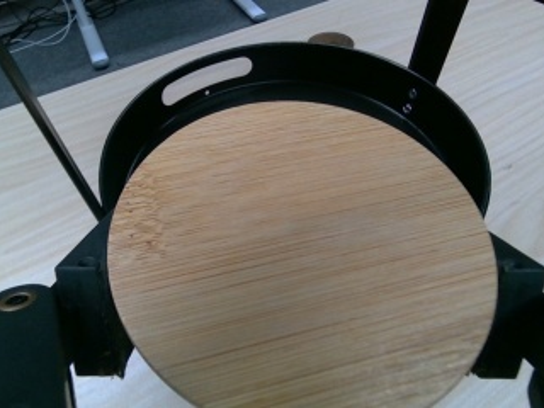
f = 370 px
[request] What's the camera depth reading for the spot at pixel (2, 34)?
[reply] The spot at pixel (2, 34) is at a depth of 1.722 meters.
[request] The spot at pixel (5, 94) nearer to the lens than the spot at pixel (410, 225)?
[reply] no
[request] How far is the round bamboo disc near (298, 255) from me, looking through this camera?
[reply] From the lens, the round bamboo disc near (298, 255) is about 0.070 meters away.
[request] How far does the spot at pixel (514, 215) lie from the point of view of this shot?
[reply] The camera is separated from the spot at pixel (514, 215) by 0.259 meters.
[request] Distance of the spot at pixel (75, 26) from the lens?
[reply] The distance from the camera to the spot at pixel (75, 26) is 1.740 meters.
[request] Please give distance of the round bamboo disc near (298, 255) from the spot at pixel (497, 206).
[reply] Measured point to point, the round bamboo disc near (298, 255) and the spot at pixel (497, 206) are 0.245 meters apart.
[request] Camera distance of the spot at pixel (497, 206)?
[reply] The spot at pixel (497, 206) has a depth from the camera of 0.264 meters.
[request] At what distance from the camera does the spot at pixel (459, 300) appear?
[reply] The estimated depth of the spot at pixel (459, 300) from the camera is 0.069 meters.
